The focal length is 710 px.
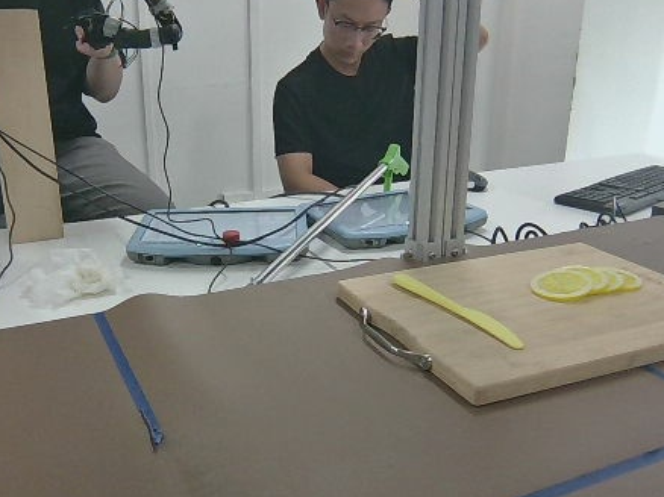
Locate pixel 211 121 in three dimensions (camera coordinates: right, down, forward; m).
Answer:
(-0.463, -0.487, 2.683)

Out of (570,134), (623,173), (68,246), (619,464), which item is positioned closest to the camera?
(619,464)

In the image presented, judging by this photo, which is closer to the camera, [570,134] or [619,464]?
[619,464]

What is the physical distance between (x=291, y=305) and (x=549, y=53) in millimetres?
2226

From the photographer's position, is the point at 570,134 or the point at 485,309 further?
the point at 570,134

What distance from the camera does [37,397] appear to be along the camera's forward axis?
54.2cm

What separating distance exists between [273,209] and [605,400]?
0.834 m

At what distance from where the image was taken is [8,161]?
1.164m

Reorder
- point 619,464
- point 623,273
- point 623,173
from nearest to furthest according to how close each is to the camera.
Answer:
point 619,464, point 623,273, point 623,173

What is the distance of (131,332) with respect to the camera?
0.652 m

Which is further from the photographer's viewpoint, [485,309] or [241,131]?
[241,131]

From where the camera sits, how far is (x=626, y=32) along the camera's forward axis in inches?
103.16

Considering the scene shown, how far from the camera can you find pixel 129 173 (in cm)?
152.9

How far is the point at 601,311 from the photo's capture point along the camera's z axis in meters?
0.680

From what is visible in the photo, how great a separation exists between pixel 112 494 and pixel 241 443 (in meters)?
0.096

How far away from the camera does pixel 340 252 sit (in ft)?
3.909

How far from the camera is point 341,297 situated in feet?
2.382

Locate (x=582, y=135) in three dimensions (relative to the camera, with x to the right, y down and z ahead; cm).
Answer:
(91.8, -41.5, 267.3)

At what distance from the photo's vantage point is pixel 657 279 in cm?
76.1

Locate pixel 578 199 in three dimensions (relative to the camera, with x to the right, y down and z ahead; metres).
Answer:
(0.496, -0.100, 1.470)

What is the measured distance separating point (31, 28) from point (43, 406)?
2.691ft

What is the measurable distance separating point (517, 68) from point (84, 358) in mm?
2473

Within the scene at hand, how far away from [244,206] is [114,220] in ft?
0.839
